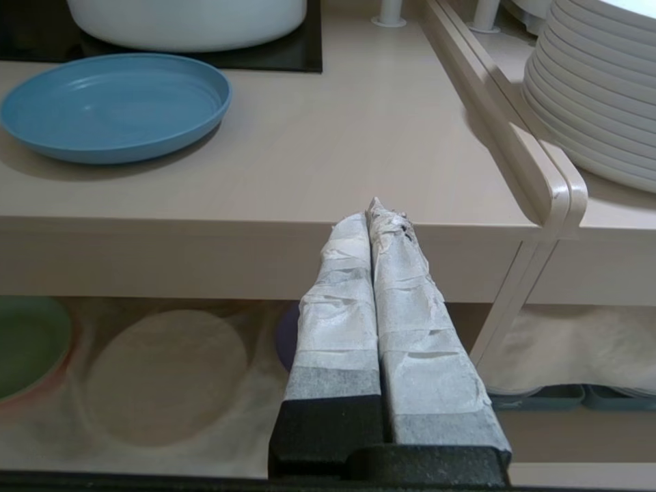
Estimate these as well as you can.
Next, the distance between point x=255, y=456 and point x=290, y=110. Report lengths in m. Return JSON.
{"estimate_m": 0.454}

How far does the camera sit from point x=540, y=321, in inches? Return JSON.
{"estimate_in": 21.9}

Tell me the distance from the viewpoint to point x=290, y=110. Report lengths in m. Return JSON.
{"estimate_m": 0.419}

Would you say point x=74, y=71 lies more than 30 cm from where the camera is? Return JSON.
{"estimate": true}

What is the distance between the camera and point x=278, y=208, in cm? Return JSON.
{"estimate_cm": 31.2}

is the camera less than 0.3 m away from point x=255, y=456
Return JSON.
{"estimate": false}

